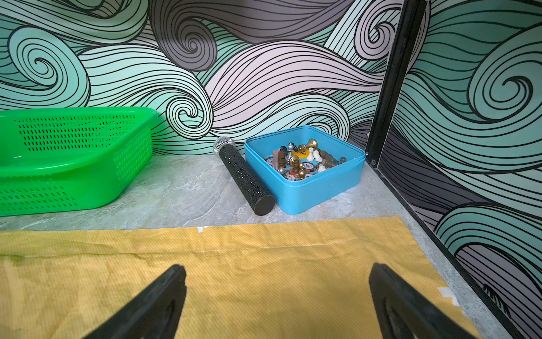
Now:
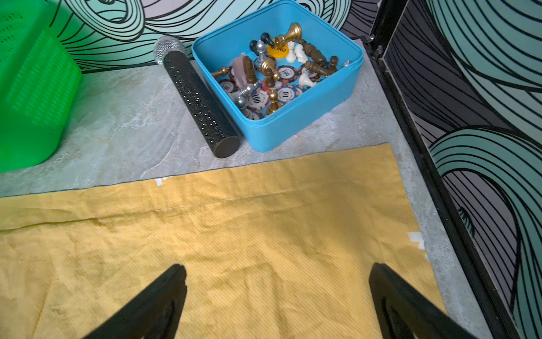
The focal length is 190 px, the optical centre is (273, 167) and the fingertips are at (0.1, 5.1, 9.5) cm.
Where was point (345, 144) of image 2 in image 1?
[361, 214]
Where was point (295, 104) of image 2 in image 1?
[321, 175]
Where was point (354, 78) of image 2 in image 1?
[360, 170]
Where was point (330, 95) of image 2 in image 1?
[345, 176]
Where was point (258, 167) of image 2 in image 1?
[289, 225]
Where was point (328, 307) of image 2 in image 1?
out of view
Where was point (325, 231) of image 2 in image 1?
[357, 281]
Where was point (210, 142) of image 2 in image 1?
[251, 199]
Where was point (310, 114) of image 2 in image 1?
[330, 189]
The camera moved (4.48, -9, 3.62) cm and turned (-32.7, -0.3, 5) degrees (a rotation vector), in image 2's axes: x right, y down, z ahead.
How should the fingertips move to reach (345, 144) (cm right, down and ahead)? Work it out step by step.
Match in image 1: (361, 214)
Lens distortion: small, but non-square pixels can throw off triangulation
Depth by eye ≈ 25.9 cm
Right of the camera ≈ 9.8 cm
Down from the camera ≈ -2.9 cm
Offset = (right, down, depth) - fingertips = (9.8, -2.9, 25.9) - (0.1, 5.1, 9.5) = (9.7, -8.0, 16.4) cm
Would closing now pinch that exact spot? no
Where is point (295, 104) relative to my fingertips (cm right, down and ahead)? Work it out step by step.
Match in image 1: (321, 175)
Lens distortion: small, but non-square pixels can throw off triangulation
Depth by eye ≈ 22.2 cm
Right of the camera ≈ 2.6 cm
Down from the camera ≈ -6.9 cm
Offset = (right, down, depth) - fingertips = (2.6, -6.9, 22.2) - (0.1, 5.1, 9.5) = (2.5, -12.0, 12.7) cm
Would closing now pinch that exact spot? no
